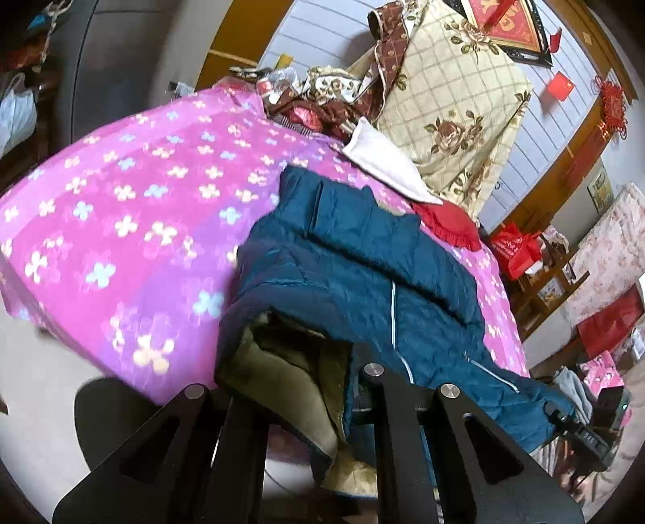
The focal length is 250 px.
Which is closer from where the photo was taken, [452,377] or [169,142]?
[452,377]

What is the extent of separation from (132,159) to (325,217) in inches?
15.67

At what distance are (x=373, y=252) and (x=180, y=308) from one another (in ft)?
0.99

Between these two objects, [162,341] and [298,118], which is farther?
[298,118]

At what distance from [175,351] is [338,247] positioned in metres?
0.28

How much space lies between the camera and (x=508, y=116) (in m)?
0.80

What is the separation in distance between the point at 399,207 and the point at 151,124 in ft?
2.56

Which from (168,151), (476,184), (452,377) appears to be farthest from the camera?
(476,184)

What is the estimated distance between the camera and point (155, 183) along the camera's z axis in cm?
34.6

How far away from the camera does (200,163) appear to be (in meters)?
0.44

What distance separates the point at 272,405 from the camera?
61 millimetres

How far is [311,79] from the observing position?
859 mm

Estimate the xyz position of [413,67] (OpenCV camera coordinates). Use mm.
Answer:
(419, -870, 782)

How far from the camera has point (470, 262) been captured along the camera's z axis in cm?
82.3

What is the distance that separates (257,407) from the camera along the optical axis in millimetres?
62

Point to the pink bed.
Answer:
(120, 210)

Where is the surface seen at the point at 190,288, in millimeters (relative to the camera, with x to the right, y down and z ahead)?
(-158, 31, 276)

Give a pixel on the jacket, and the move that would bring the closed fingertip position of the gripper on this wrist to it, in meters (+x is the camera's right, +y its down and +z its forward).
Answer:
[363,262], offset (0.074, -0.037, 0.282)

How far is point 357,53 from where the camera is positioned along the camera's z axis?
89.7 cm
